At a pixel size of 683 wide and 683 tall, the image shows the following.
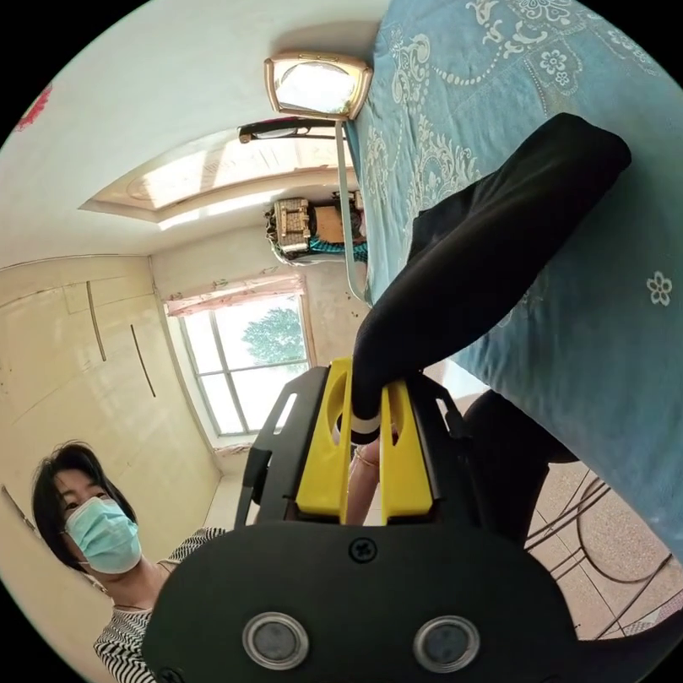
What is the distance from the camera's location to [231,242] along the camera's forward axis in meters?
3.701

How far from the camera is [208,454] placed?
4.762m

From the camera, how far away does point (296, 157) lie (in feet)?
6.313

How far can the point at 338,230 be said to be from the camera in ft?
9.749

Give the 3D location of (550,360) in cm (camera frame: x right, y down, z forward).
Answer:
(26.3, 1.6, 22.6)

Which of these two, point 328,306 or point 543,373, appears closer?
point 543,373

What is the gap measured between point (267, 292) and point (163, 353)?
2444 mm

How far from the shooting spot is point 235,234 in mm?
3666

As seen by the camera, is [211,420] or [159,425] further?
[211,420]

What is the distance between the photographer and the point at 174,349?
4137mm

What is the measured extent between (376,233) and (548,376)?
1009 millimetres

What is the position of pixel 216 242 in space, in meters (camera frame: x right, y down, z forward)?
(-2.178, -1.736, 3.675)

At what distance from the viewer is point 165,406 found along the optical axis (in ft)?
12.243

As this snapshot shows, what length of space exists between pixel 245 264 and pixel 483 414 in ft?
13.870

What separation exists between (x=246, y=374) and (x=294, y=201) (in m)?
3.489

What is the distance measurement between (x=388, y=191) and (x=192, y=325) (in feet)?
15.783

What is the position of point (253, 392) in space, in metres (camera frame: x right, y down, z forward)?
(-1.946, 1.067, 4.951)

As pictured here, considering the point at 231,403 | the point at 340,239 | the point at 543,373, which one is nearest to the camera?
the point at 543,373

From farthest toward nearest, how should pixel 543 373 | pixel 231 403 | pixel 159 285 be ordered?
pixel 231 403, pixel 159 285, pixel 543 373

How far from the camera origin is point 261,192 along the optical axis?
2.395 meters

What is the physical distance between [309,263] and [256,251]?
1125 mm

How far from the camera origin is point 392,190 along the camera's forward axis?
0.770 meters

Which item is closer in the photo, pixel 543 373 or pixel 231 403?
pixel 543 373
